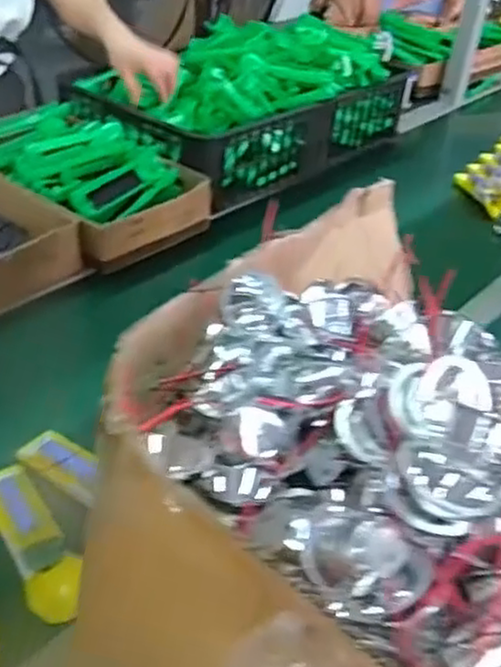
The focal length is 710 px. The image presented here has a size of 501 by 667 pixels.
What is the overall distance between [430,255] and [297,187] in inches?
10.82

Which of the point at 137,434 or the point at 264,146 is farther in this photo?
the point at 264,146

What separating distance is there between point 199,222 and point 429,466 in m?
0.765

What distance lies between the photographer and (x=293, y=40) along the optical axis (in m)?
1.226

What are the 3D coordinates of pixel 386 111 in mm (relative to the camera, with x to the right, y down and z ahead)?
(252, -415, 1326)

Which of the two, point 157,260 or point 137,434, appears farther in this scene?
point 157,260

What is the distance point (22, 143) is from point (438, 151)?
940 millimetres

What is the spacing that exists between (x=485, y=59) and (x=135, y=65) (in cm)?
85.1

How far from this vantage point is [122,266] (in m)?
0.991

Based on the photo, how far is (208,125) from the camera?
3.721 feet

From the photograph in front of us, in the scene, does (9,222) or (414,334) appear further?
(9,222)

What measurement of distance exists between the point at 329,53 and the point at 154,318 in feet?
3.040

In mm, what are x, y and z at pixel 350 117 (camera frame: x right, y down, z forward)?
(177, -384, 1261)

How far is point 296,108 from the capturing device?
1.155 metres

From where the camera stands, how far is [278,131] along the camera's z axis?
1.133 meters

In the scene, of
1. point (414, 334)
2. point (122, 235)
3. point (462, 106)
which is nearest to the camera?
point (414, 334)

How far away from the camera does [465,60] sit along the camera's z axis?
1.510 m

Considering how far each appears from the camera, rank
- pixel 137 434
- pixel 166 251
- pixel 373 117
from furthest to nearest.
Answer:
pixel 373 117
pixel 166 251
pixel 137 434

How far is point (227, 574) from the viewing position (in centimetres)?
30.5

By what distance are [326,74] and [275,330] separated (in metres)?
0.892

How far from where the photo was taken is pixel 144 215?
945 mm

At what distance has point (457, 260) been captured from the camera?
3.635 feet

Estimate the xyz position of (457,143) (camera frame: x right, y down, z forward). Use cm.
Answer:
(46.4, -42.7, 161.6)
